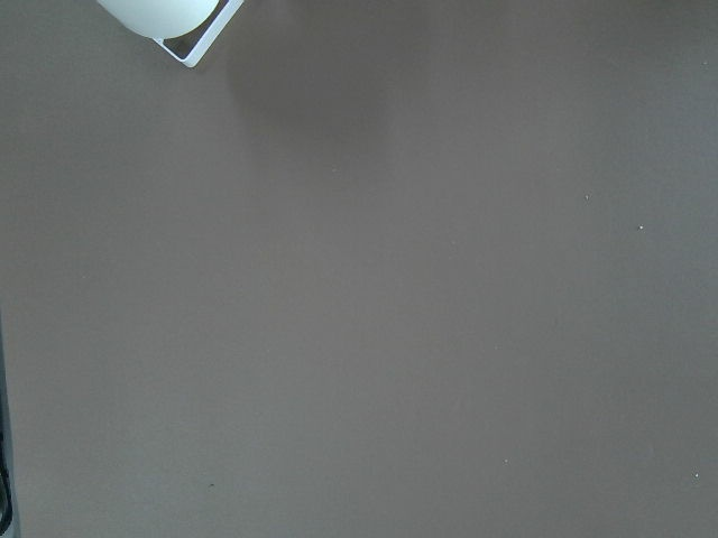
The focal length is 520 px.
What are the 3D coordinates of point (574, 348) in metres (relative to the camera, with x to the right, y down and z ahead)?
(0.151, 0.053, 0.367)

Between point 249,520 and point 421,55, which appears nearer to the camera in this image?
point 421,55

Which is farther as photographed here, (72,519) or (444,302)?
(72,519)

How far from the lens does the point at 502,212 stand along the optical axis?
0.364 metres

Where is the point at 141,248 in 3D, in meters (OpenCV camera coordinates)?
(-0.163, -0.018, 0.392)

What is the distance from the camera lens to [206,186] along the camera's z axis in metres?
0.383

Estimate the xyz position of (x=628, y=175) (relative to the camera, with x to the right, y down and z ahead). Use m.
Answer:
(0.183, -0.066, 0.354)

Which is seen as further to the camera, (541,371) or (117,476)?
(117,476)

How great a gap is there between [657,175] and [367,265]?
20.7 centimetres

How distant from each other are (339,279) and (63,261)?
0.213 meters

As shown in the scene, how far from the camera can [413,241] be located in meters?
0.372

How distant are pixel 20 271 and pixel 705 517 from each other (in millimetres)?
538

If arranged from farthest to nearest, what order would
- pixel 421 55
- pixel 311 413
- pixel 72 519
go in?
1. pixel 72 519
2. pixel 311 413
3. pixel 421 55

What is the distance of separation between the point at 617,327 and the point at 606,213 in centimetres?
8.0

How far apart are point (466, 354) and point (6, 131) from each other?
383mm

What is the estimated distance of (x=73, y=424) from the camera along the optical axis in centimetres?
40.9

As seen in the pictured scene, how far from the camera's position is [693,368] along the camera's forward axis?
360 mm

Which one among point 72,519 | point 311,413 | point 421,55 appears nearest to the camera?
point 421,55

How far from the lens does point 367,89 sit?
36.6cm

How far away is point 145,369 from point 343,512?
186mm

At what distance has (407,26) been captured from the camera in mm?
360

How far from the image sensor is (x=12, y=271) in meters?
0.403

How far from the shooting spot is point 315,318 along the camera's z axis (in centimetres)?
38.3
